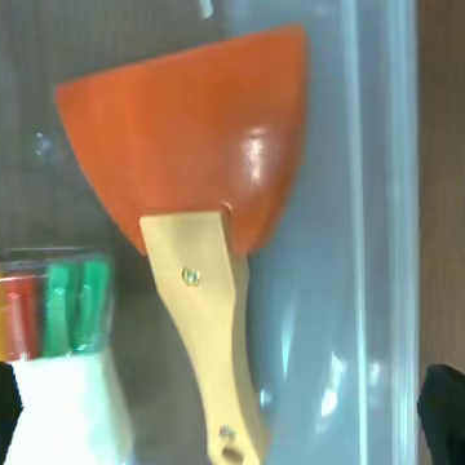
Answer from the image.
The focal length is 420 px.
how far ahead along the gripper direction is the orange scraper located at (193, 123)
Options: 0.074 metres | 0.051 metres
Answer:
0.074 metres
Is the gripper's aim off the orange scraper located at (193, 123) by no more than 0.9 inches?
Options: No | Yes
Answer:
No
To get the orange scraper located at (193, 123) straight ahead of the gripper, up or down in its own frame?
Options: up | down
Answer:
up
